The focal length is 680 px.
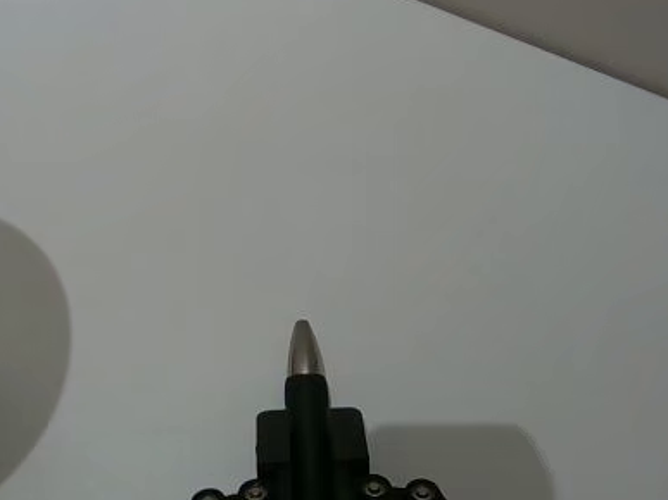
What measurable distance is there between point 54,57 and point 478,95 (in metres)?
0.153

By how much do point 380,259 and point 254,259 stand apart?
1.56 inches

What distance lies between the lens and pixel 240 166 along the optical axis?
22.5 centimetres

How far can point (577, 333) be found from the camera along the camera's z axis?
0.211 meters

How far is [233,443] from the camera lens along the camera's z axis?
0.193m

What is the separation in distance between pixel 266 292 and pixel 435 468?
0.232ft

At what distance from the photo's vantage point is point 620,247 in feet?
0.728

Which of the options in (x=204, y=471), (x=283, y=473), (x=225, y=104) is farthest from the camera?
(x=225, y=104)

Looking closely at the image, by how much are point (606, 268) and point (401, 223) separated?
6.6 cm

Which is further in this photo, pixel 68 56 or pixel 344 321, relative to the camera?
pixel 68 56

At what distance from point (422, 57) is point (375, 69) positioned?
0.058 ft

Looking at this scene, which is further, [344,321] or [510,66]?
[510,66]

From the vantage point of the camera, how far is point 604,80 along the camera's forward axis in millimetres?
243

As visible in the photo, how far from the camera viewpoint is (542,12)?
0.804ft

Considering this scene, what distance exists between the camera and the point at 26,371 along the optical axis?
7.79 inches

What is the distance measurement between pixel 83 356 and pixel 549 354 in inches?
5.49

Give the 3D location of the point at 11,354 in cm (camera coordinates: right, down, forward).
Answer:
(-9.7, 3.2, 19.9)

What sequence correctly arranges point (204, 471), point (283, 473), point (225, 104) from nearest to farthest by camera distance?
1. point (283, 473)
2. point (204, 471)
3. point (225, 104)

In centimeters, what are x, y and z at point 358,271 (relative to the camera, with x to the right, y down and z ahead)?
(0.7, 0.7, 21.4)

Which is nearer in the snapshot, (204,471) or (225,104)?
(204,471)

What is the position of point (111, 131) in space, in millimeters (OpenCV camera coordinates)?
(-77, -41, 228)

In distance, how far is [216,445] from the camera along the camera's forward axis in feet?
0.631

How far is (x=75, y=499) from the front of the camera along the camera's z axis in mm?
183
